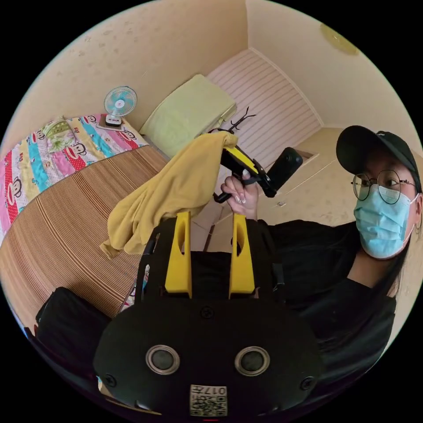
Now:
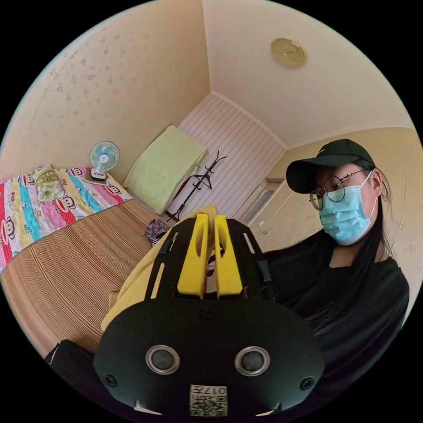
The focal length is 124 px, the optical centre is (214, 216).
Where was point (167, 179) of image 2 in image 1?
[188, 128]
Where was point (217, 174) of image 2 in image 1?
[242, 132]
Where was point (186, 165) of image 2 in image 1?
[210, 117]
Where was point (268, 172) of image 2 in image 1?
[298, 143]
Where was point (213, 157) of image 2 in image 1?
[241, 113]
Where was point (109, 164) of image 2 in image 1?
[126, 109]
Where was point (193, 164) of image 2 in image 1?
[218, 117]
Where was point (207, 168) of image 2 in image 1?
[232, 123]
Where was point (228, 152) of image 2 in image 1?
[259, 111]
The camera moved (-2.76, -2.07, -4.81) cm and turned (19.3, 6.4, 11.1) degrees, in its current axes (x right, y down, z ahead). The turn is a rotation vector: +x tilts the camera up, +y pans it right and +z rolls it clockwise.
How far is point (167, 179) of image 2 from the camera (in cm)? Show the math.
Same point in image 1: (188, 128)
Lens distortion: too large to triangulate
Depth by eye ≈ 238.3 cm
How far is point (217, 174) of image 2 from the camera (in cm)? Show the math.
Same point in image 1: (242, 132)
Lens distortion: too large to triangulate
Depth by eye ≈ 296.8 cm
